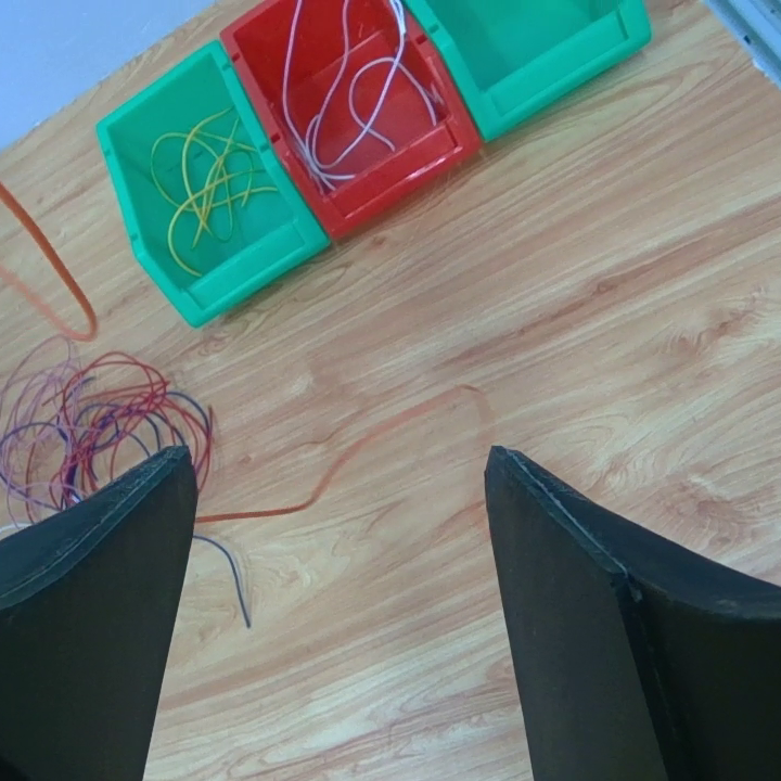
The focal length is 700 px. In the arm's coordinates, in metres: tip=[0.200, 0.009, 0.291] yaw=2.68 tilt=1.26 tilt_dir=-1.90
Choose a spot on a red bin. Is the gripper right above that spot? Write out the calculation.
Red bin: at (433, 142)
Where the gripper would land: (537, 577)
Error right in the picture ~ -0.033 m
Error up in the picture ~ 0.276 m
Picture right, in the arm's axes = (cos(yaw), sin(yaw)) = (cos(2.68), sin(2.68)) = (-0.895, 0.445)
Picture up, in the arm's axes = (-sin(yaw), cos(yaw)) = (-0.445, -0.895)
Move = error right * picture right + error up * picture up = -0.033 * (-0.895, 0.445) + 0.276 * (-0.445, -0.895) = (-0.093, -0.262) m
Target = tip + move = (0.200, 0.009) + (-0.093, -0.262) = (0.107, -0.253) m
Length of the move = sqrt((-0.093)**2 + (-0.262)**2) = 0.278 m
Lined up (within 0.02 m)? 0.278 >= 0.02, so no
